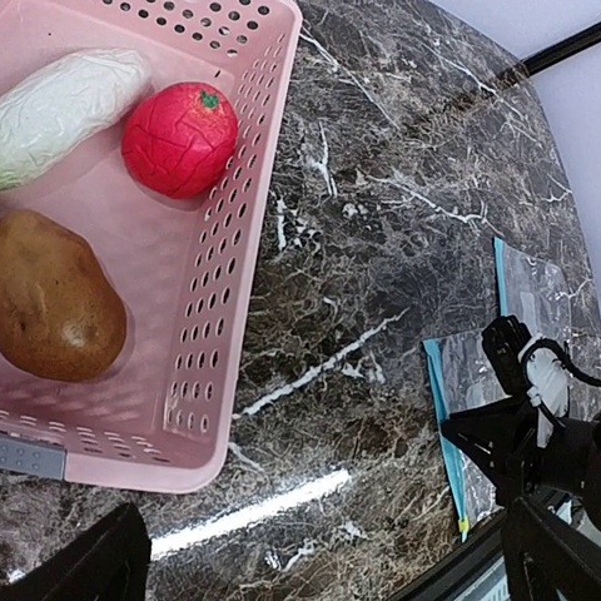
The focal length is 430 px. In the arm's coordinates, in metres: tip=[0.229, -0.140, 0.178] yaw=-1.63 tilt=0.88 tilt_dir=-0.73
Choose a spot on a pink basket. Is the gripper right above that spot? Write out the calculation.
Pink basket: pixel (143, 428)
Going straight down, the gripper lands at: (199, 477)
Offset right in the image ≈ -0.004 m
Offset up in the image ≈ 0.014 m
Image right, in the arm's axes = (cos(yaw), sin(yaw)) = (cos(-1.63), sin(-1.63)) = (-0.059, -0.998)
Image up, in the arm's axes = (-sin(yaw), cos(yaw)) = (0.998, -0.059)
Move = offset right * image right + offset up * image up = -0.004 * (-0.059, -0.998) + 0.014 * (0.998, -0.059) = (0.014, 0.003) m
New position = tip + move = (0.229, -0.140) + (0.014, 0.003) = (0.243, -0.137) m
Distance to move = sqrt(0.014^2 + 0.003^2) = 0.014 m
Lined up (within 0.02 m)? 0.014 < 0.02, so yes
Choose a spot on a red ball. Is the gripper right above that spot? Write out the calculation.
Red ball: pixel (182, 132)
Going straight down, the gripper lands at: (199, 477)
Offset right in the image ≈ -0.013 m
Offset up in the image ≈ 0.165 m
Image right, in the arm's axes = (cos(yaw), sin(yaw)) = (cos(-1.63), sin(-1.63)) = (-0.059, -0.998)
Image up, in the arm's axes = (-sin(yaw), cos(yaw)) = (0.998, -0.059)
Move = offset right * image right + offset up * image up = -0.013 * (-0.059, -0.998) + 0.165 * (0.998, -0.059) = (0.165, 0.003) m
New position = tip + move = (0.229, -0.140) + (0.165, 0.003) = (0.394, -0.137) m
Distance to move = sqrt(0.165^2 + 0.003^2) = 0.165 m
Lined up (within 0.02 m)? 0.165 >= 0.02, so no
